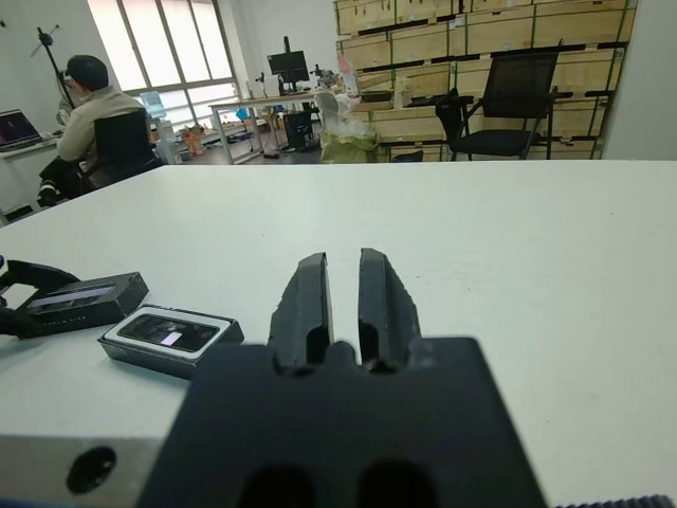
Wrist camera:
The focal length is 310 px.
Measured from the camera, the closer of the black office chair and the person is the person.
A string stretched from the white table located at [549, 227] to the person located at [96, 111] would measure 2.29 m.
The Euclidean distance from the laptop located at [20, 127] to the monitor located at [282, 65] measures 2.51 m.
